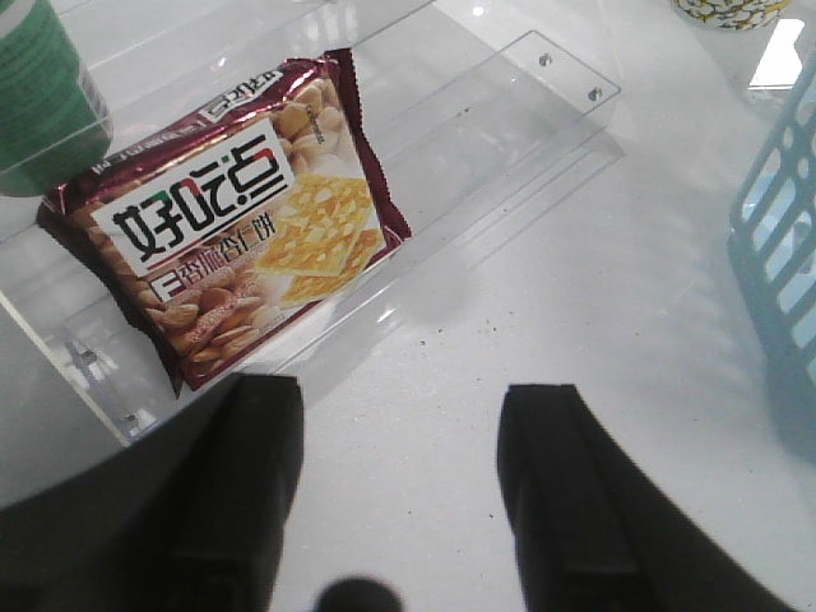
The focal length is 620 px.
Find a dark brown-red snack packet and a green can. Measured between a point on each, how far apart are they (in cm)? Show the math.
Dark brown-red snack packet: at (236, 217), depth ≈ 27.4 cm
Green can: at (55, 130), depth ≈ 25.3 cm
Difference across the image ≈ 7.4 cm
Depth difference = 27.4 − 25.3 = 2.1 cm
Straight-line distance = √(difference across the image² + depth difference²) = √(7.4² + 2.1²) = 7.7 cm
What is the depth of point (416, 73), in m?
0.458
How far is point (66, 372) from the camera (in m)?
0.265
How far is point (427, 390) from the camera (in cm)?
33.2
